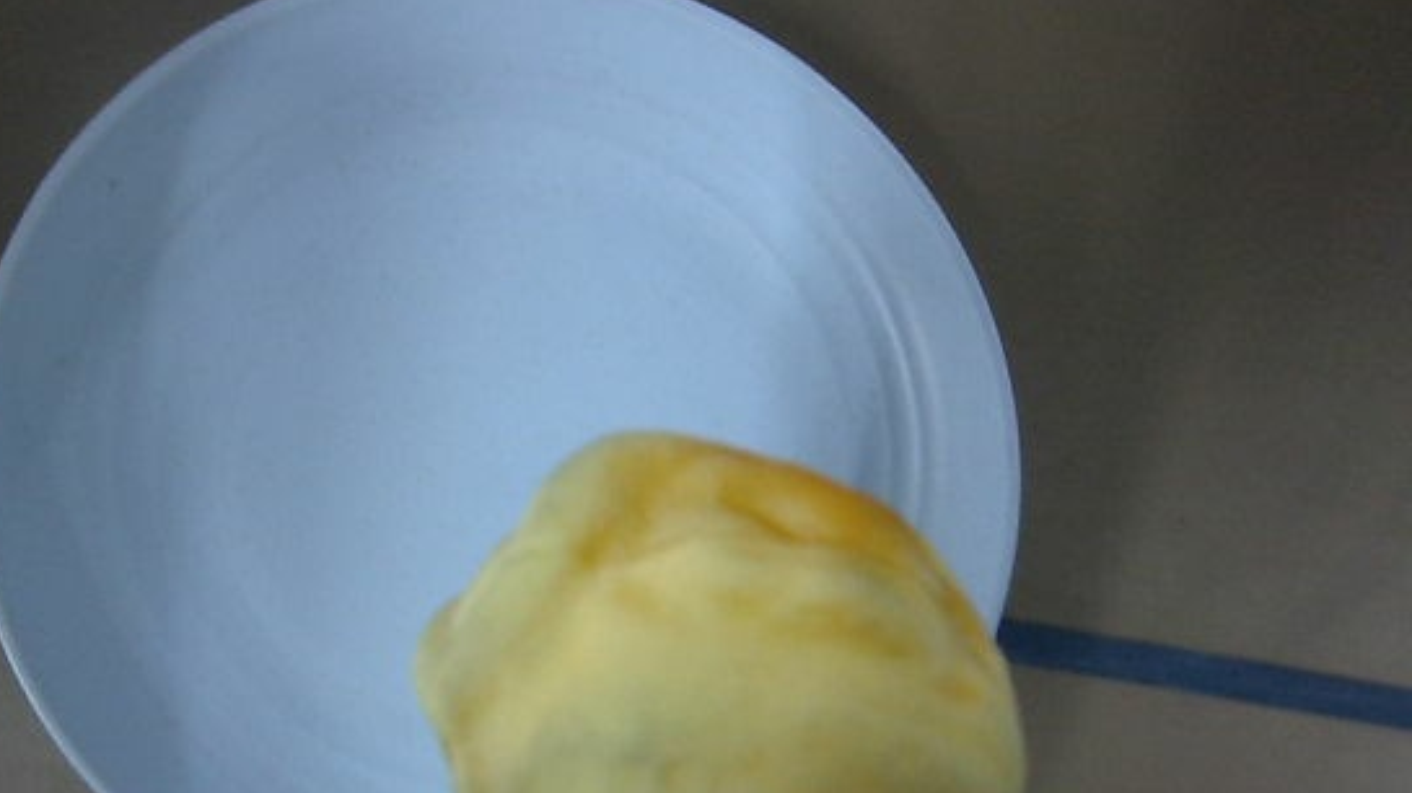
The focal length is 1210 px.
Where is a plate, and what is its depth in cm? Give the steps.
Location: (436, 224)
Endpoints: (18, 676), (892, 148)
Apparent size = √((892 − 18)² + (676 − 148)²) = 1021 px
Real size ≈ 19.6 cm
Distance = focal length × real size ÷ apparent size = 1210 × 19.6 ÷ 1021 = 23.2 cm
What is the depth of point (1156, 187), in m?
0.243
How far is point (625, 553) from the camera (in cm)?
16.1
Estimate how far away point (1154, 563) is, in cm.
26.3
